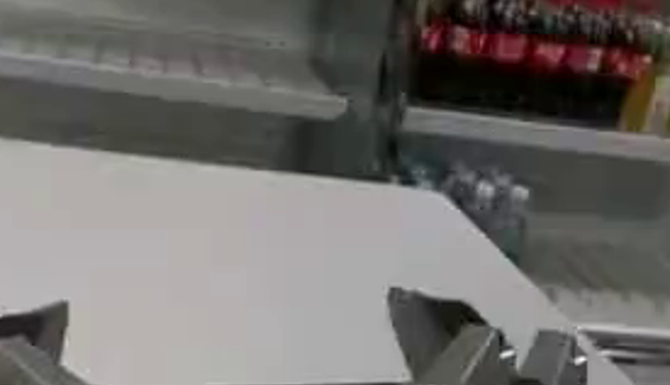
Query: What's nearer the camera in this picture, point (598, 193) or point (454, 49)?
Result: Point (454, 49) is nearer.
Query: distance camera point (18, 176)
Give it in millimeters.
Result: Roughly 594 mm from the viewpoint.
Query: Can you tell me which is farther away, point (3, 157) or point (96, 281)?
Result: Looks like point (3, 157).
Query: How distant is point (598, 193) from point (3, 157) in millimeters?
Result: About 1582 mm.
